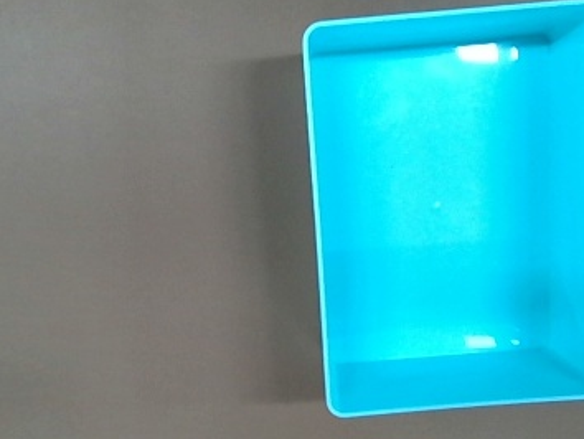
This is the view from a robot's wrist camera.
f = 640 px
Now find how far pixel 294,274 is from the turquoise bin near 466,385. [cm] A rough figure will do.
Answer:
Approx. 18 cm
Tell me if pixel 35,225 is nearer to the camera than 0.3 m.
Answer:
No
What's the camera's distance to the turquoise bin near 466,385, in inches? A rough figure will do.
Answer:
Approx. 22 in
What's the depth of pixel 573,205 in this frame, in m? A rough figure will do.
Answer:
Approx. 0.56 m
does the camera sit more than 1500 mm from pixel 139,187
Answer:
No
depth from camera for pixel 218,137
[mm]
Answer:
Approx. 597 mm
